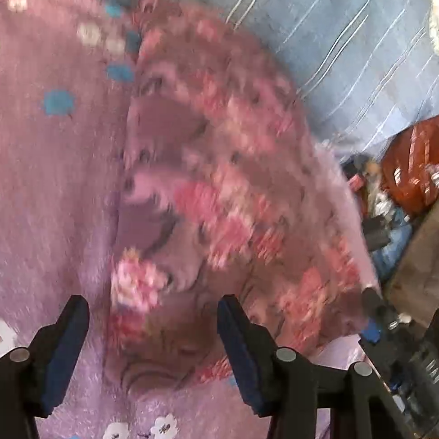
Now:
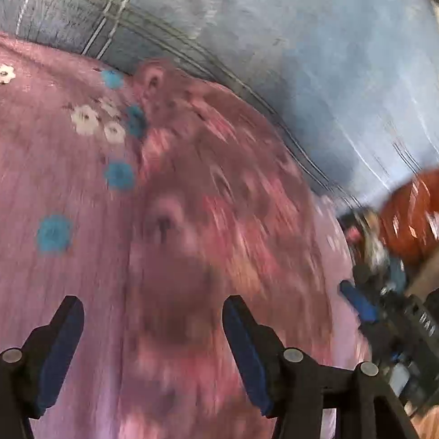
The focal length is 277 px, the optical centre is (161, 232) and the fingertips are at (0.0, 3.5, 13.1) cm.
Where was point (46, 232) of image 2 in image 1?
[52, 101]
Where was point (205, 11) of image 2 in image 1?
out of view
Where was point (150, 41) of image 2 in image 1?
out of view
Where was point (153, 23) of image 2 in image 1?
out of view
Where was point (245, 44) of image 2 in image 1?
out of view
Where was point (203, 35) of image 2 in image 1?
out of view
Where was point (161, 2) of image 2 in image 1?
out of view
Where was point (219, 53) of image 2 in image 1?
out of view
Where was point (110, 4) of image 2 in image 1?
out of view
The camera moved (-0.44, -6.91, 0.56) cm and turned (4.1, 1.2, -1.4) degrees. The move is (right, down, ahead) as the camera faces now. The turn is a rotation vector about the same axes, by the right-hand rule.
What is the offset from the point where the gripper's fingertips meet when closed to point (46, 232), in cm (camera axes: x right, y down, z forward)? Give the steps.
Match in image 1: (52, 101)
Lens distortion: too large to triangulate
Depth ≈ 14.2 cm
Right of the camera ≈ -6.3 cm
Down from the camera ≈ 0.0 cm
From the fingertips = (right, down, depth) - fingertips = (-6.3, 0.0, 14.2) - (0.0, 3.5, 13.1) = (-6.3, -3.5, 1.1) cm
Between the fingers? no
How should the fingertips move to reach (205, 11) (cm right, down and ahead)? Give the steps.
Match in image 1: out of view, so can't triangulate
Depth ≈ 19.3 cm
Right of the camera ≈ 4.1 cm
Down from the camera ≈ -20.4 cm
From the fingertips = (right, down, depth) - fingertips = (4.1, -20.4, 19.3) - (0.0, 3.5, 13.1) = (4.1, -23.9, 6.2) cm
Between the fingers? no
